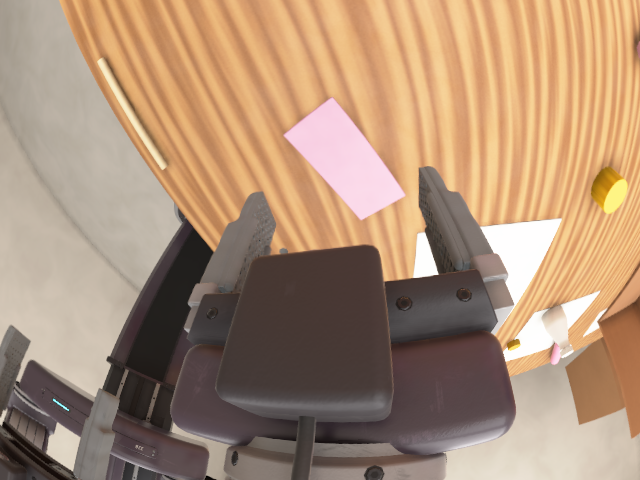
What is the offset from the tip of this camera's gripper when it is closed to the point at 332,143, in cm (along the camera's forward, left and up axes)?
(7.5, 0.2, 6.5)

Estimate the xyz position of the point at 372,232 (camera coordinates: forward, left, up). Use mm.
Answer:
(306, -64, 9)

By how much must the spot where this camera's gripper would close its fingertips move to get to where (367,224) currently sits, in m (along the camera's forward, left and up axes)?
(0.143, -0.042, -0.008)

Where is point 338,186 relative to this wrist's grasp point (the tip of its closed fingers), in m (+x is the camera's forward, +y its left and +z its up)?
(0.107, -0.006, 0.029)

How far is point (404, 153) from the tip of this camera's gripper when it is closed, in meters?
0.12

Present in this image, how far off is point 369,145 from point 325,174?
2.12 inches

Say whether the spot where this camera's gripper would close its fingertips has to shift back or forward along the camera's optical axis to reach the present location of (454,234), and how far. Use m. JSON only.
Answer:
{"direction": "back", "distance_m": 0.062}

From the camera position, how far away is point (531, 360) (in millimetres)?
679

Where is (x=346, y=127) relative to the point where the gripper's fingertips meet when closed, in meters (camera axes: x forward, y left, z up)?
(0.063, -0.011, 0.076)

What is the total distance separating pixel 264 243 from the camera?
0.491 feet

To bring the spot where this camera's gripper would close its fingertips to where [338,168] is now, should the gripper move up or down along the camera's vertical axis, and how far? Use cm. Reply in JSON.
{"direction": "up", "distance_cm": 4.5}

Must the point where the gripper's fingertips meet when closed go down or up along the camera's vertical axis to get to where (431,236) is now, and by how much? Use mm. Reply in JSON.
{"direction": "down", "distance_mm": 25}

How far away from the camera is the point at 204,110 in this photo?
0.21 meters

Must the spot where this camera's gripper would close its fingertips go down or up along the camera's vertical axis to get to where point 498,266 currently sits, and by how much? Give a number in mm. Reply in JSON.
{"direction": "down", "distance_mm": 36}

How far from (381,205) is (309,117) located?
122 millimetres

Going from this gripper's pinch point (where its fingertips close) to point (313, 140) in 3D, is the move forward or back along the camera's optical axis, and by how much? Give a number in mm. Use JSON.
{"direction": "forward", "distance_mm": 74}

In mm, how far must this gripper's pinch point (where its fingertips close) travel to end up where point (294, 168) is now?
117

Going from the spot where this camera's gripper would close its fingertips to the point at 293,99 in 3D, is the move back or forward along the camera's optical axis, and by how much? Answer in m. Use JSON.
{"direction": "forward", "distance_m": 0.050}

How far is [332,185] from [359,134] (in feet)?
0.20

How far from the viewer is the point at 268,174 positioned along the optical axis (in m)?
0.26
